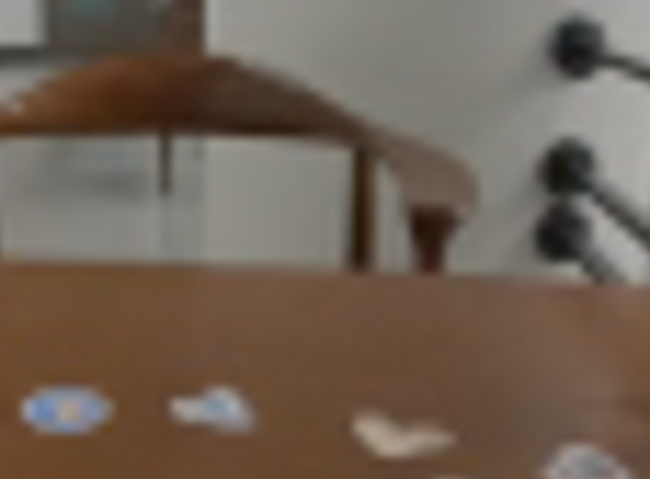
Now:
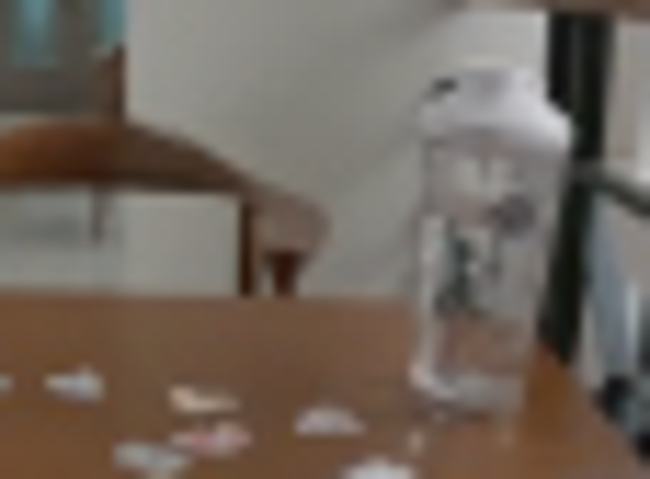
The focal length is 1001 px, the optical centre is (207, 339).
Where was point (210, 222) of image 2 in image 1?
[315, 174]
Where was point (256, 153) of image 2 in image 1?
[365, 95]
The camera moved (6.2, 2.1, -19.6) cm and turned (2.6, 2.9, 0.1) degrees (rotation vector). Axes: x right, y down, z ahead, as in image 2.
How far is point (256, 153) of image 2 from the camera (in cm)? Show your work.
Same point in image 1: (365, 95)
Lens distortion: too large to triangulate
Depth by eye ~ 165.9 cm
